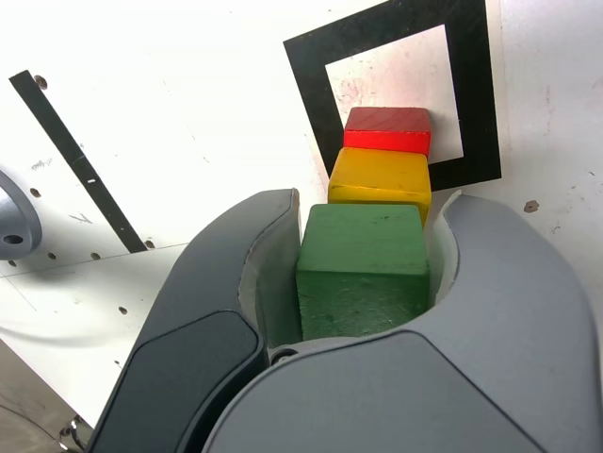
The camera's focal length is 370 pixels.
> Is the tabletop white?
Yes, the tabletop is white.
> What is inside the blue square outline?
The square outline is black, not blue, and a red block sits partly inside it.
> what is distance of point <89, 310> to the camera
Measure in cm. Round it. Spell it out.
Thirty-eight centimetres.
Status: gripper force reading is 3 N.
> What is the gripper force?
The gripper force is 3 N.
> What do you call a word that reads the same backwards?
A palindrome
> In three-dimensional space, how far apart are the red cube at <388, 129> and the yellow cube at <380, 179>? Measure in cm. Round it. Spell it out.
Three centimetres.
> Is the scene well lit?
Yes, the scene is bright, with the white surface looking almost washed out in places.
